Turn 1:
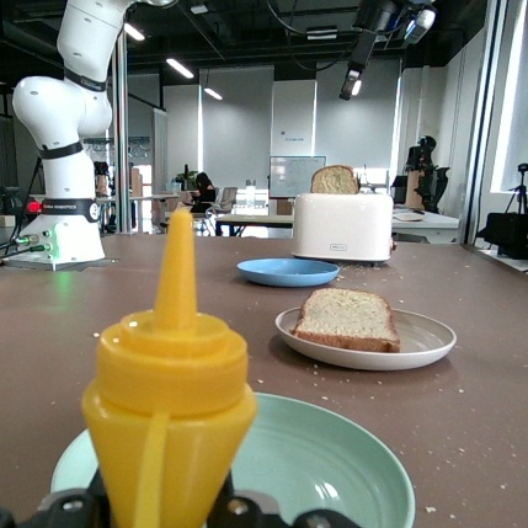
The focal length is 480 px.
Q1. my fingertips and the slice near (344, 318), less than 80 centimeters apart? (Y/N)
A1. Y.

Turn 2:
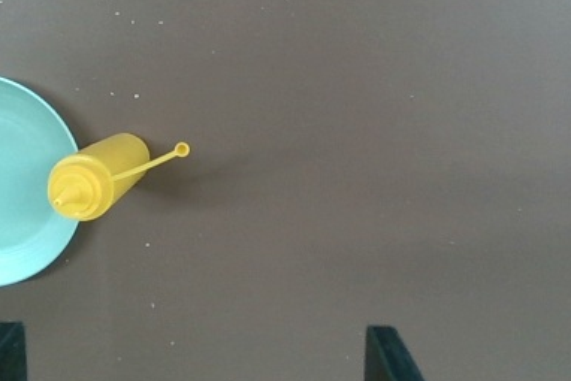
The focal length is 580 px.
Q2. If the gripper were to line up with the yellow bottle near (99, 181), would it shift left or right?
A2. Left.

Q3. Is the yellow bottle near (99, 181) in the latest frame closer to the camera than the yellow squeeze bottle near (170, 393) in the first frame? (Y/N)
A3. N.

